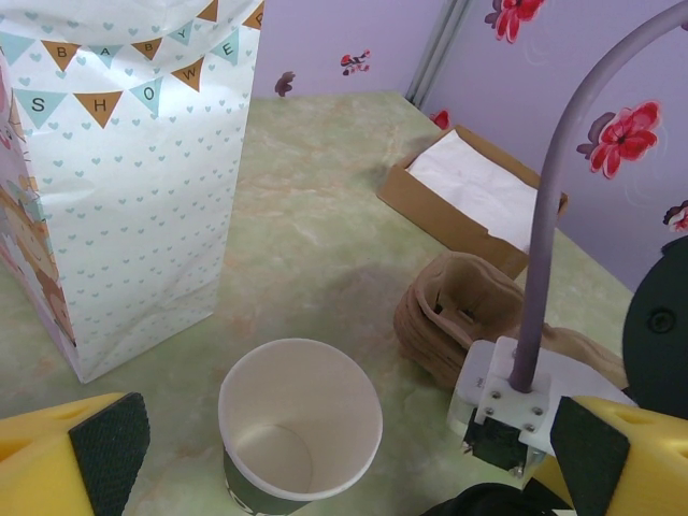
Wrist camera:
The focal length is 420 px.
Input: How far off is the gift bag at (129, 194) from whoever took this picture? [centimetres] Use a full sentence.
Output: The gift bag at (129, 194) sits 21.3 centimetres from the camera.
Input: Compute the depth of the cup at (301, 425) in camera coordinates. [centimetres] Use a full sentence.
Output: The cup at (301, 425) lies at roughly 31.4 centimetres from the camera.
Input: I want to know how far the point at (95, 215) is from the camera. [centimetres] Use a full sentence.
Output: Looking through the camera, the point at (95, 215) is about 20.8 centimetres away.
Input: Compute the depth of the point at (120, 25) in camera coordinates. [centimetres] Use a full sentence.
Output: The depth of the point at (120, 25) is 15.8 centimetres.
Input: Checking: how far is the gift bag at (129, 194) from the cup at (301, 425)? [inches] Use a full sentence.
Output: The direct distance between the gift bag at (129, 194) and the cup at (301, 425) works out to 8.0 inches.
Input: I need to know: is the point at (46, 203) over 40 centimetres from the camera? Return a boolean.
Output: false
